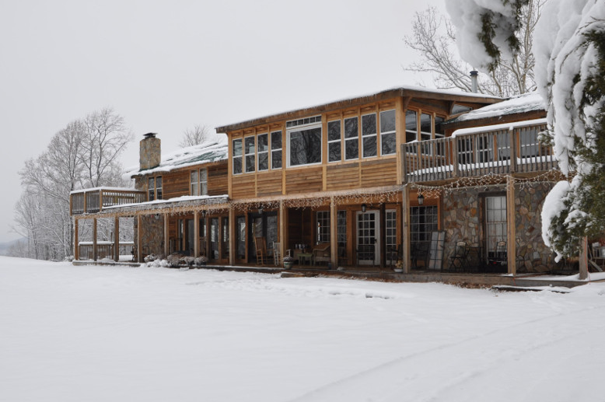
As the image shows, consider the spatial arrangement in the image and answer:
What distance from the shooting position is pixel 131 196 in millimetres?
28507

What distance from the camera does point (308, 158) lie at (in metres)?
17.7

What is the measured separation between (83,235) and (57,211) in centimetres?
294

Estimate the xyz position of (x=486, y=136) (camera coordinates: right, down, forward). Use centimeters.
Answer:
(474, -166, 1388)

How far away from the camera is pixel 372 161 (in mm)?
15707

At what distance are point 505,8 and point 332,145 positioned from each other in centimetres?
1302

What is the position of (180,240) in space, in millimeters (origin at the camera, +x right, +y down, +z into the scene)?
(-5672, 1875, 25952)

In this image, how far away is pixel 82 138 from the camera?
39217 millimetres

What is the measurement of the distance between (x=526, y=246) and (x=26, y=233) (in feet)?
156

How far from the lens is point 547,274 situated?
13841 millimetres

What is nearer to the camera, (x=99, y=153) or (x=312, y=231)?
(x=312, y=231)

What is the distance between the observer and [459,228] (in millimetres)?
15741

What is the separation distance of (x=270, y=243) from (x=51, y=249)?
3153 cm

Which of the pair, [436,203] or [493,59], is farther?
[436,203]

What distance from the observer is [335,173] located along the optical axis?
16.7 m

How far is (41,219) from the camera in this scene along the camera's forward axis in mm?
45133

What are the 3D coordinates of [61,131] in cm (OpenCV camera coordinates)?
(-1657, -474, 3914)

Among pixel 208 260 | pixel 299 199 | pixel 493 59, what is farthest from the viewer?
pixel 208 260

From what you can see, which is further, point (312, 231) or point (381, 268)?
point (312, 231)

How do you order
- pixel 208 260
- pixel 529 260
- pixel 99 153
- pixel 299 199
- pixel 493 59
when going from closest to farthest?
pixel 493 59, pixel 529 260, pixel 299 199, pixel 208 260, pixel 99 153

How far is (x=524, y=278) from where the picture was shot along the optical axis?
494 inches

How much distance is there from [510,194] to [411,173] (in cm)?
288

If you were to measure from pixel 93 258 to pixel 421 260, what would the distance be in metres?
18.6
